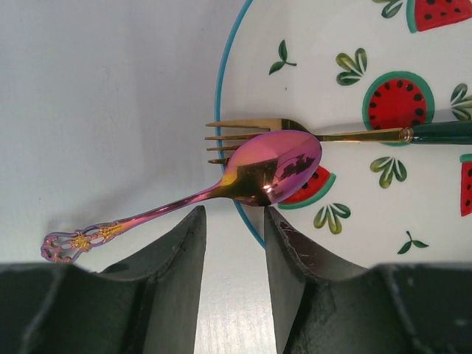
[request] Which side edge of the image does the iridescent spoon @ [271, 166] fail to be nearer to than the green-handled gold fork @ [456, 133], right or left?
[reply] Right
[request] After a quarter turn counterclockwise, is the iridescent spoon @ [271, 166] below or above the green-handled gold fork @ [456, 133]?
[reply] Below
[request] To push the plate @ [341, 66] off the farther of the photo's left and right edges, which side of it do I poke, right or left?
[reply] Right
